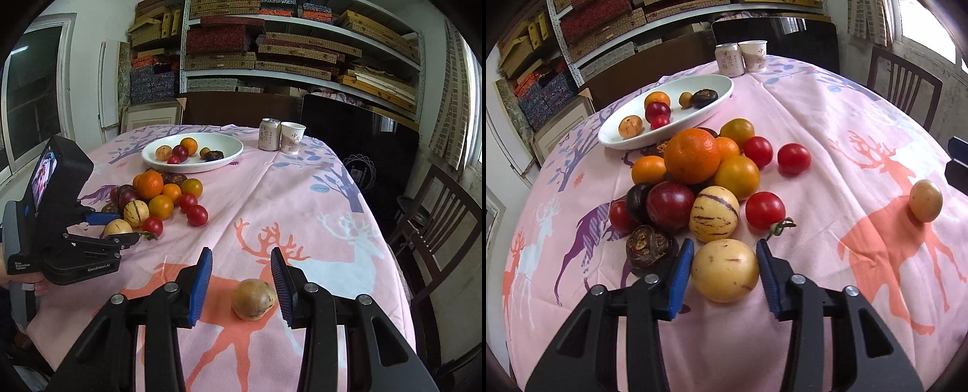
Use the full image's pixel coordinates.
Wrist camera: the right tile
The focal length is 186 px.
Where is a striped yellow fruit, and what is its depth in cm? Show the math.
Location: (714, 214)
Edges: (691, 211), (739, 218)
Apparent size = √((739 − 691)² + (218 − 211)²) = 49 px
Actual size ≈ 3.2 cm
Depth = focal length × actual size ÷ apparent size = 186 × 3.2 ÷ 49 = 12.1 cm
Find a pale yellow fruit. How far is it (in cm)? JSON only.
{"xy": [726, 270], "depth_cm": 9.5}
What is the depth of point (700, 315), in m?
0.107
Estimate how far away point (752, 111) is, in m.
0.254
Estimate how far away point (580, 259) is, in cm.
15.2
